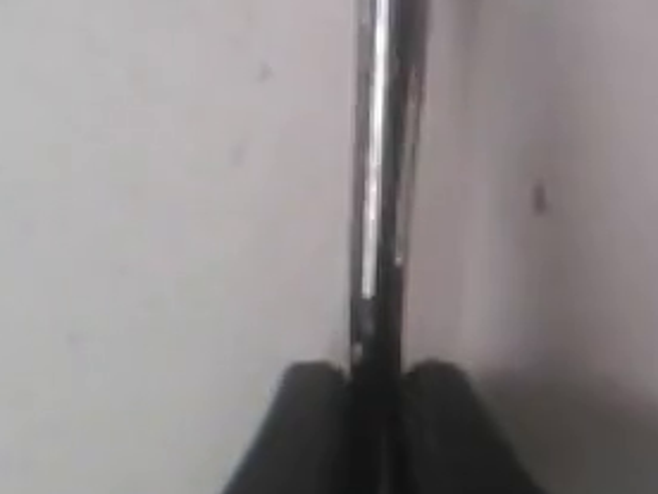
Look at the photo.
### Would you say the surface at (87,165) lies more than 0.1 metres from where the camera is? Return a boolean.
True

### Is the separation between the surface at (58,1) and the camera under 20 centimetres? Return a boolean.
True

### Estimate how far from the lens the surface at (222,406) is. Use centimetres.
About 13.2 centimetres.

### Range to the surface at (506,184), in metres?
About 0.112 metres.

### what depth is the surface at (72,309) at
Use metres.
About 0.133 metres.

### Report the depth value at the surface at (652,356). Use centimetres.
About 11.5 centimetres.

